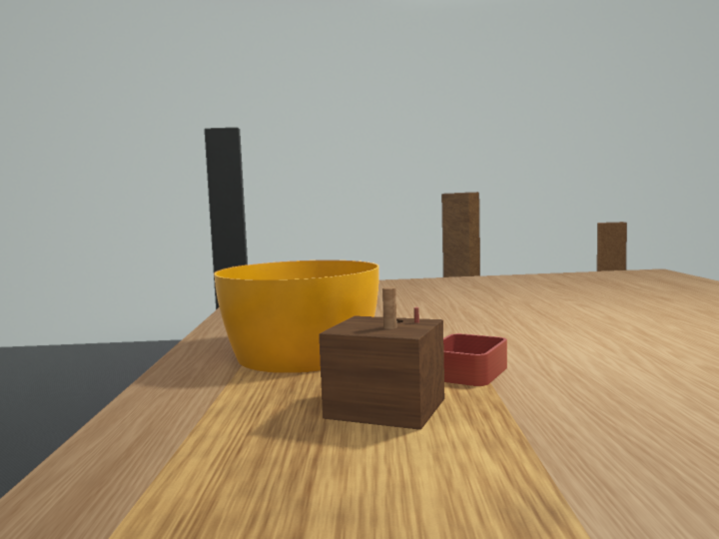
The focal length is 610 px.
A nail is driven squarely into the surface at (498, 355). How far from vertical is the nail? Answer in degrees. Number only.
90
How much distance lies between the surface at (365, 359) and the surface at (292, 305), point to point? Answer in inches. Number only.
5.8
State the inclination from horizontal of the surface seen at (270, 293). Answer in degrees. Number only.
86
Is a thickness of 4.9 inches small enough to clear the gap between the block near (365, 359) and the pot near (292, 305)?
No.
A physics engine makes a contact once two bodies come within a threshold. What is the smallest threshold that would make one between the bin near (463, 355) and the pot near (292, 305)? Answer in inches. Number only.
3.2
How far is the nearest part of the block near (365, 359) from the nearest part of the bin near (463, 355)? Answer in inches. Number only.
1.7
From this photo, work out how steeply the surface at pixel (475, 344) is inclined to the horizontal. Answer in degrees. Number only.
90
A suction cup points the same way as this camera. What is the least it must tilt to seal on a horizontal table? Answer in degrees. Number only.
83
